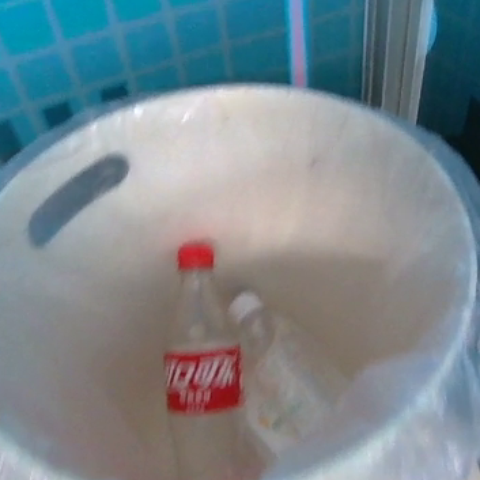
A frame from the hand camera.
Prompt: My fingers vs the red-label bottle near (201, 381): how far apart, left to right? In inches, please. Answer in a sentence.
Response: I'd say 1.1 inches left.

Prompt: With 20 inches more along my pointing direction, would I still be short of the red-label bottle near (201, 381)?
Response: no

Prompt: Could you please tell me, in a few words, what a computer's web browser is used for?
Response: Viewing websites

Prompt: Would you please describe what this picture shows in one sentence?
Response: A pale bin lined with a clear plastic bag holds a bottle with a red cap and red label and another with a white cap, with blue-green tiles behind it.

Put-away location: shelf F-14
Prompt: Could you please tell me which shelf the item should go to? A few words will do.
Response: Shelf F-14

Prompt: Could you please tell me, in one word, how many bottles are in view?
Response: Two

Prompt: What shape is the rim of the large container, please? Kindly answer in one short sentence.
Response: The rim is round.

